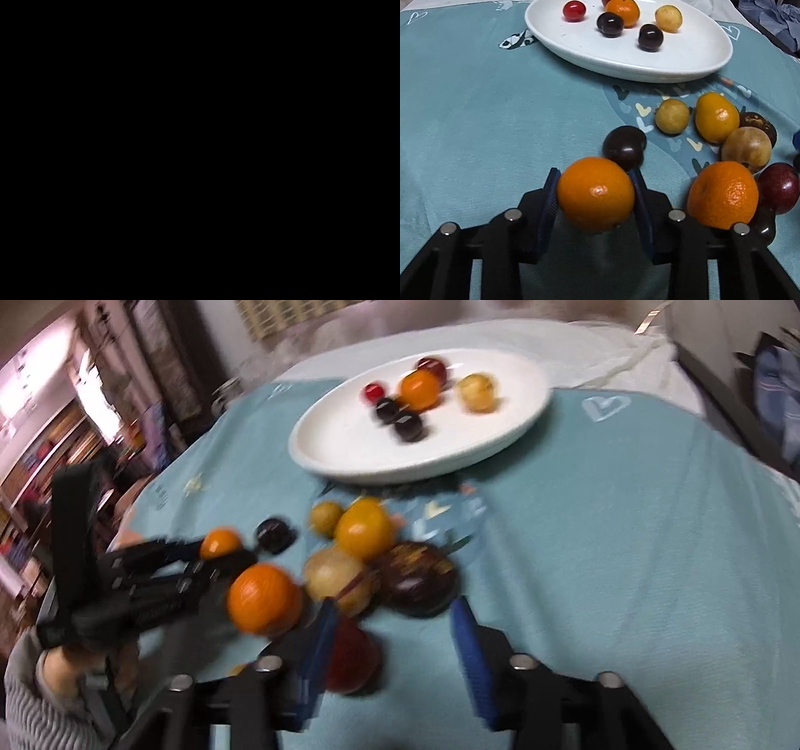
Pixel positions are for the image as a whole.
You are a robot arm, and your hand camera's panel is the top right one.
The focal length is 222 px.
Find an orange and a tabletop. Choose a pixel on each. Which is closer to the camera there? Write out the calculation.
Orange: pixel (595, 198), depth ≈ 9.0 cm
Tabletop: pixel (457, 111), depth ≈ 16.2 cm
Depths: 9.0 < 16.2
Closer: orange
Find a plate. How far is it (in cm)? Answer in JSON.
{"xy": [684, 61], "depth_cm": 23.2}
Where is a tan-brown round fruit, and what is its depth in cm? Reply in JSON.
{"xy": [747, 149], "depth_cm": 12.2}
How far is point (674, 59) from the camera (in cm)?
23.2
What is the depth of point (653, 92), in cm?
19.4
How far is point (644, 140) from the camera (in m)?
0.140
